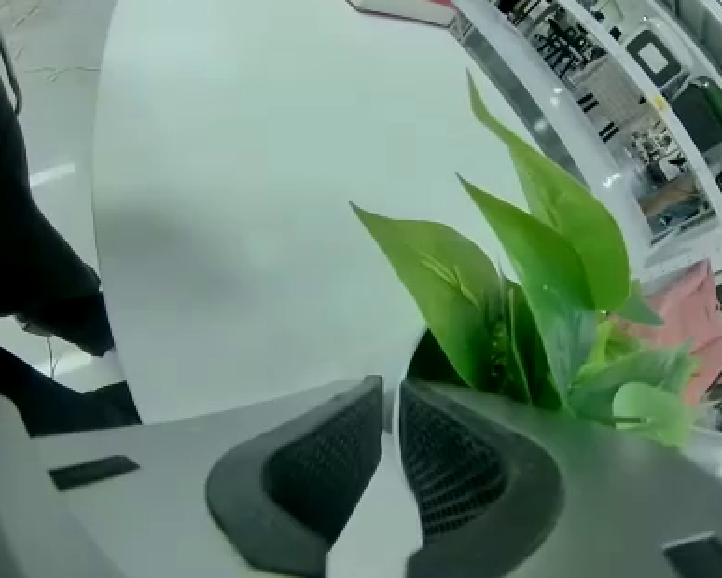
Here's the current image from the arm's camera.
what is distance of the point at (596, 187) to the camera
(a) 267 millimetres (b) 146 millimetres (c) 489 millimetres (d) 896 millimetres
d
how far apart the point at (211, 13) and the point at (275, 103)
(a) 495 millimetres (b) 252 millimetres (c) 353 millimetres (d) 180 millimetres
d
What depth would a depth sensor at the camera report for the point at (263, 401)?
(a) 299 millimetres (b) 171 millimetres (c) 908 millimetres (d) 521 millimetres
b
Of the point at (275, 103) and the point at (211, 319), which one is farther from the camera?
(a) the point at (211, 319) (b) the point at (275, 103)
b
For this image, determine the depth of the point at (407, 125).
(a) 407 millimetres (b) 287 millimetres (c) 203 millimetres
b
